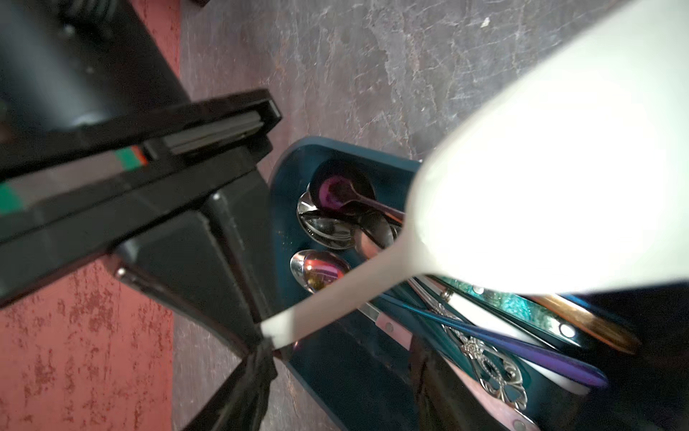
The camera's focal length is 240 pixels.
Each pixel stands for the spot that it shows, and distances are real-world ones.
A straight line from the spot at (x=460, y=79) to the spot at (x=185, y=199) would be 19 cm long.
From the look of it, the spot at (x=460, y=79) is 18 cm from the camera.
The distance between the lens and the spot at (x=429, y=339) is 18 cm.
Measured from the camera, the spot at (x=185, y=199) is 7 cm away.
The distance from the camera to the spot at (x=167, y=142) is 7 cm.
